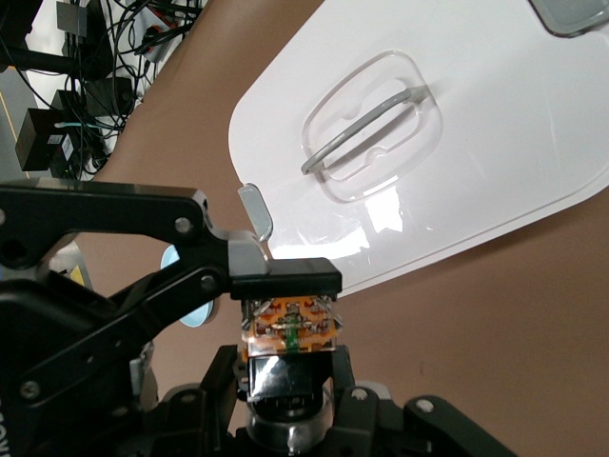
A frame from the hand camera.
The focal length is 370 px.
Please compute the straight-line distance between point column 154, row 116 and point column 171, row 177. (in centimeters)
Just about 13.7 cm.
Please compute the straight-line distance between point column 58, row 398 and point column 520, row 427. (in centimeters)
Just about 47.2 cm.
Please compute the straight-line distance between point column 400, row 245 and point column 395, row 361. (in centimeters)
Just about 26.1 cm.
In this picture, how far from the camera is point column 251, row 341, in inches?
Point column 251, row 341 sits about 5.1 in away.
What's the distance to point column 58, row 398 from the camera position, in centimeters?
Approximately 10.8 cm.
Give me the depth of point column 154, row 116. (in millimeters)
Point column 154, row 116 sits about 784 mm away.
